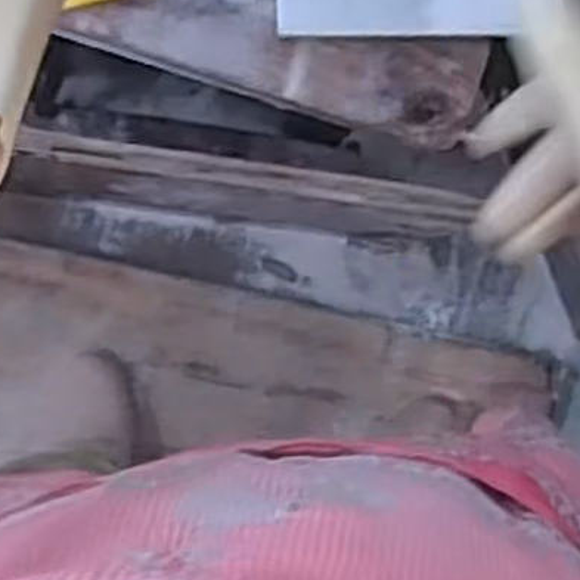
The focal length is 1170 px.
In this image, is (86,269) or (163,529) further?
(86,269)

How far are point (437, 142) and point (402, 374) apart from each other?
77.1 centimetres

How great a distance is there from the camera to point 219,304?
1.178 metres

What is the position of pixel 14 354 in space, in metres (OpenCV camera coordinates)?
(-0.264, 0.063, 1.135)

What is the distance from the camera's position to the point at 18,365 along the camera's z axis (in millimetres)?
1133

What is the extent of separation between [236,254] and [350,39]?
77.3 centimetres

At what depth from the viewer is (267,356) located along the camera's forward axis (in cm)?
119.7

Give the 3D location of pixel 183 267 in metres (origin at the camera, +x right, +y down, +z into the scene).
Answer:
(-0.107, -0.022, 1.192)

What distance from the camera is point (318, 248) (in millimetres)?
1187

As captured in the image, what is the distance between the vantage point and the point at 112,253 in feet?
3.913

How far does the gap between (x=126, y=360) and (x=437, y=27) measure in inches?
31.87

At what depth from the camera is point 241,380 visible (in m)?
1.194

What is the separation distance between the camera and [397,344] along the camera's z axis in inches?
46.56

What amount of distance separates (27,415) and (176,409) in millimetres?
150

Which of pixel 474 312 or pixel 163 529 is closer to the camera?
pixel 163 529

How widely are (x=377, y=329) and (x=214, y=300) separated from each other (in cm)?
16.6

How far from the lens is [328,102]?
42.0 centimetres

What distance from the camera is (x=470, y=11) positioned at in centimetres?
41.4

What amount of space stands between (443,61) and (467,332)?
2.684ft

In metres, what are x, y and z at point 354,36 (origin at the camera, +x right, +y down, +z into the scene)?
(0.023, -0.090, 0.415)
